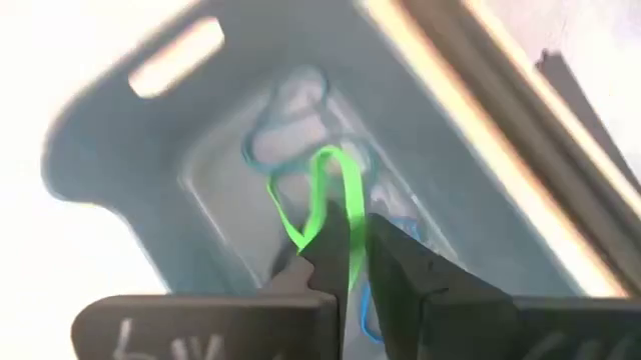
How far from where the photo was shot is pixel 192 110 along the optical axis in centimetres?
17.6

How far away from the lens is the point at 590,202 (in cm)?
17.0

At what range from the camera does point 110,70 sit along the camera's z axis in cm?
13.1

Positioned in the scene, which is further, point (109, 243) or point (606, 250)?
point (109, 243)

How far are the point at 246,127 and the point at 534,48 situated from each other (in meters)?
0.17

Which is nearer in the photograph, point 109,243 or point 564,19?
point 564,19

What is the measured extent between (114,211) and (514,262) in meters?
0.19

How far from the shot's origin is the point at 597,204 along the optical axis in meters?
0.17

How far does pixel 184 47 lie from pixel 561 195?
8.02 inches

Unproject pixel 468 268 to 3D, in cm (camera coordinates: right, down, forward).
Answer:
(8.0, 4.8, 17.5)

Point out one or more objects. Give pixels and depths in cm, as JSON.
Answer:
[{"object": "bin", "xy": [119, 171], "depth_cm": 15.7}]

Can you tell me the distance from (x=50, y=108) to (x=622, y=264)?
1.147 ft

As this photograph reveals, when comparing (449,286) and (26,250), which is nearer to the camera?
(449,286)

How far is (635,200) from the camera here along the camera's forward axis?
0.16 meters

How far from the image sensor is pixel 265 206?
7.52 inches

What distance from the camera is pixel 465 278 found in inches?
2.53

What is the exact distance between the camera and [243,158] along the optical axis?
0.634ft

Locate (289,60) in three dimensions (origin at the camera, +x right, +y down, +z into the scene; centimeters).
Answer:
(-1.7, -6.8, 18.5)
